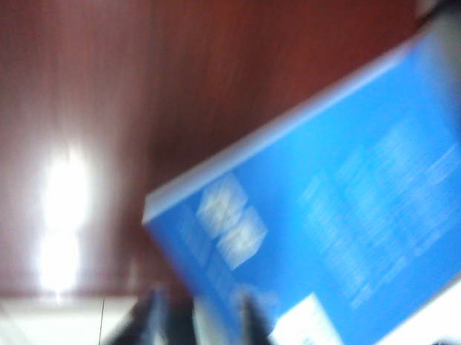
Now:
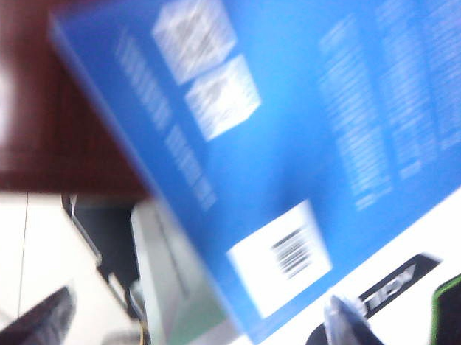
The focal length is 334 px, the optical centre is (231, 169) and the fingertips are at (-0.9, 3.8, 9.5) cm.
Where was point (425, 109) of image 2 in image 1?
[391, 229]
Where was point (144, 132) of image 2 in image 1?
[193, 269]
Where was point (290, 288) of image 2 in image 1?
out of view
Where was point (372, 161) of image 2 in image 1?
[355, 271]
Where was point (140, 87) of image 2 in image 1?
[190, 244]
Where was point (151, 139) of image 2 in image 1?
[197, 273]
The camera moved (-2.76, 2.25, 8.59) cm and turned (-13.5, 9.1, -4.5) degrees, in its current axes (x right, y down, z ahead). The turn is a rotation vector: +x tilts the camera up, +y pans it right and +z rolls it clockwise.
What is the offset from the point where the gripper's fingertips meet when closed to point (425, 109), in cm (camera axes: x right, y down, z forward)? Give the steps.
Same point in image 1: (391, 229)
Lens distortion: small
Corrected for the turn = (391, 229) rotated by (13.5, -9.1, 4.5) degrees = (326, 158)
Parallax in x = 326 - 425 = -99 px
Pixels from centre = 326 - 231 = 95 px
Depth = (focal length × move right - pixels from centre × move ahead) / parallax = (334 × (-2.76) - 95 × 8.59) / (-99) = (-921.84 - 816.05) / (-99) = -1737.89 / (-99) = 17.6 cm
Right of the camera = (x - centre x) × depth / focal length = (425 - 231) × 17.6 / 334 = 10.2 cm
Down from the camera = (y - centre y) × depth / focal length = (109 - 169) × 17.6 / 334 = -3.2 cm
From the fingertips = (right, down, depth) - fingertips = (10.2, -3.2, 17.6) - (-0.9, 3.8, 9.5) = (11.1, -7.0, 8.1) cm
Between the fingers? no
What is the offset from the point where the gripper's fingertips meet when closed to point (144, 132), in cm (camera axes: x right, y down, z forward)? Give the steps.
Same point in image 1: (193, 269)
Lens distortion: small
Corrected for the turn = (193, 269) rotated by (13.5, -9.1, 4.5) degrees = (136, 184)
Parallax in y = 184 - 132 = 52 px
Pixels from centre = 184 - 169 = 15 px
Depth = (focal length × move down - pixels from centre × move ahead) / parallax = (334 × 2.25 - 15 × 8.59) / 52 = (751.5 - 128.85) / 52 = 622.65 / 52 = 12.0 cm
Right of the camera = (x - centre x) × depth / focal length = (144 - 231) × 12.0 / 334 = -3.1 cm
Down from the camera = (y - centre y) × depth / focal length = (132 - 169) × 12.0 / 334 = -1.3 cm
From the fingertips = (right, down, depth) - fingertips = (-3.1, -1.3, 12.0) - (-0.9, 3.8, 9.5) = (-2.2, -5.1, 2.5) cm
Between the fingers? no
